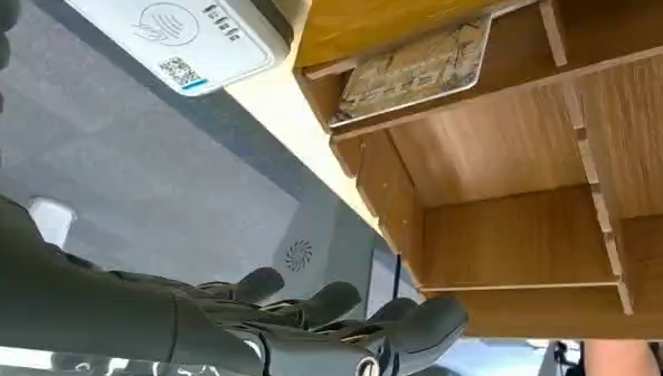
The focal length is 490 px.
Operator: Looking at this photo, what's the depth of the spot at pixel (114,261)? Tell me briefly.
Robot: It's roughly 346.9 centimeters from the lens.
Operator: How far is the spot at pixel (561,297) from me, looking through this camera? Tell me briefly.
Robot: About 24.6 centimeters.
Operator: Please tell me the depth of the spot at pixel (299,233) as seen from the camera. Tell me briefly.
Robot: It's about 135.3 centimeters away.
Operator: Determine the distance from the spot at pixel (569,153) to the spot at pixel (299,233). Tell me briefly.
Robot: I get 114.3 centimeters.
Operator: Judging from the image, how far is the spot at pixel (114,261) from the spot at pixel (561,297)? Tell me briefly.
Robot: Roughly 367.4 centimeters.
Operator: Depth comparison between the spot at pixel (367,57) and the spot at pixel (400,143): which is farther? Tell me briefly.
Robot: I think the spot at pixel (400,143).
